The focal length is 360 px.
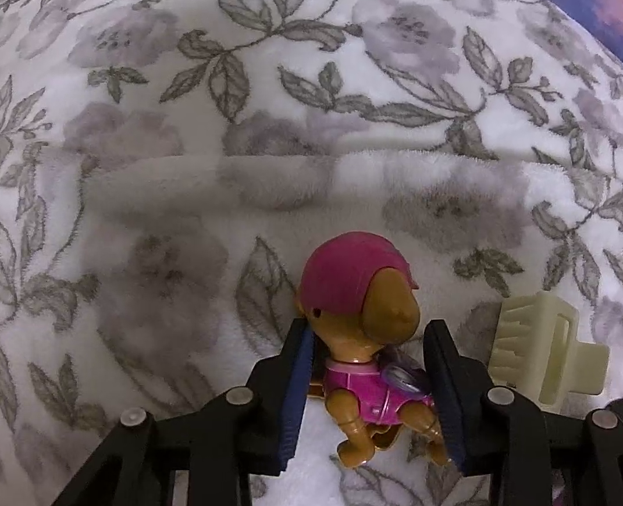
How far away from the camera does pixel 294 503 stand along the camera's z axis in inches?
4.71

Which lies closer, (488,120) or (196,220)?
(196,220)

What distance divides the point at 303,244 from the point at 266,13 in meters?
0.135

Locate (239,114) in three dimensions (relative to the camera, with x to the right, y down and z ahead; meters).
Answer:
(-0.034, -0.062, 0.152)

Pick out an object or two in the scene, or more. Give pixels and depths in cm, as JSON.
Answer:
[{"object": "blanket", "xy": [309, 13], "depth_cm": 17.0}, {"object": "toy dog", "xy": [367, 345], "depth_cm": 10.1}]

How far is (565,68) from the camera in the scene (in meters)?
0.183

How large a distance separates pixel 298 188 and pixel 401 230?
4.6 centimetres

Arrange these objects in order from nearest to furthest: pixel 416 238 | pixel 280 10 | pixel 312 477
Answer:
pixel 312 477 → pixel 416 238 → pixel 280 10

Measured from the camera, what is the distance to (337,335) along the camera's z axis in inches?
4.01

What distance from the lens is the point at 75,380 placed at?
12.2 cm

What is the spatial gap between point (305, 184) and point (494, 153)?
10.0 centimetres

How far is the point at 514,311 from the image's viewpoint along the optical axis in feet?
0.431

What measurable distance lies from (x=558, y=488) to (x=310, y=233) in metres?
0.166

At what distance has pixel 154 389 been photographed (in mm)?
125

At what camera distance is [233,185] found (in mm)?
138

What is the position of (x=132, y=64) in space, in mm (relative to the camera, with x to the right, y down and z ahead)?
(-100, -97, 154)

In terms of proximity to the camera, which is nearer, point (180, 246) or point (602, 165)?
point (180, 246)

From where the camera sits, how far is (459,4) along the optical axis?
185 millimetres
